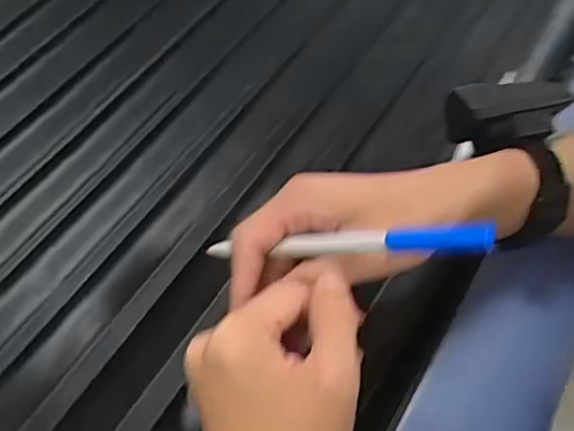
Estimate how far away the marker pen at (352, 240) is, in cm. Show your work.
Opposite edges: (207, 254), (496, 236)
Real span across the view ≈ 14.8 cm
Span in the image = sqrt((496 - 207)^2 + (254 - 236)^2) = 290 px
Focal length ≈ 620 px
Depth = focal length * real span / span in the image = 620 * 14.8 / 290 = 31.6 cm
